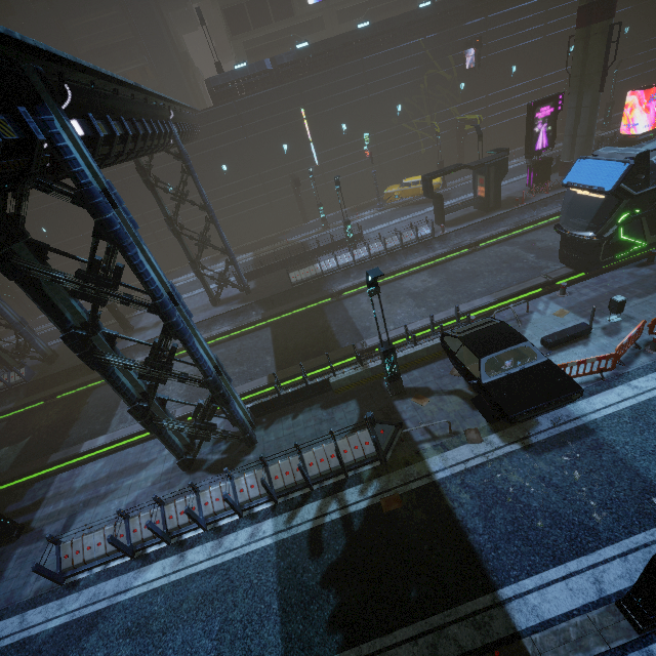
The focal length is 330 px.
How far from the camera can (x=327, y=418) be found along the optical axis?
12.8 meters

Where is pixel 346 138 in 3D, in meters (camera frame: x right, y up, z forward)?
(1.87, 18.63, 32.31)

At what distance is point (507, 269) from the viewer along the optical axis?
19.7 m

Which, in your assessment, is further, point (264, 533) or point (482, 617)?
point (264, 533)

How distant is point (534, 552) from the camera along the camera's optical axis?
306 inches

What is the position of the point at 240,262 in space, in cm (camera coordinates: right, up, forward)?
(-815, 606, 3052)

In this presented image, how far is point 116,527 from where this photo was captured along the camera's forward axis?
34.9 feet

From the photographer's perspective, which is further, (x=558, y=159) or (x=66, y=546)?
(x=558, y=159)

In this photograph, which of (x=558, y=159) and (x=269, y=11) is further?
(x=269, y=11)

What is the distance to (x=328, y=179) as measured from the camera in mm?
33688

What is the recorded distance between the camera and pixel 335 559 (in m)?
8.81

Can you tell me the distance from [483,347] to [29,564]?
16.8 metres

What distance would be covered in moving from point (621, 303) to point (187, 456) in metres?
17.3

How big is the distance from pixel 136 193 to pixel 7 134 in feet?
98.2

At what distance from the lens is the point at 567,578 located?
23.9 feet

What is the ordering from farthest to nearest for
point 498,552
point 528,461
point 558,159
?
point 558,159, point 528,461, point 498,552

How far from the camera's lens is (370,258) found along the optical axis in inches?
917

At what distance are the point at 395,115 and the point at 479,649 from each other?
37.6 m

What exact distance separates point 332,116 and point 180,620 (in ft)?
117

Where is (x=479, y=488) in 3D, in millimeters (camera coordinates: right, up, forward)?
(4267, -4528, 9258)

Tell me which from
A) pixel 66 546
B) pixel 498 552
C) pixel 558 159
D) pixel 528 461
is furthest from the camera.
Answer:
pixel 558 159

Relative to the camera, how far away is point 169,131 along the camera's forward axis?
689 inches

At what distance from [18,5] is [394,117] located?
130 feet
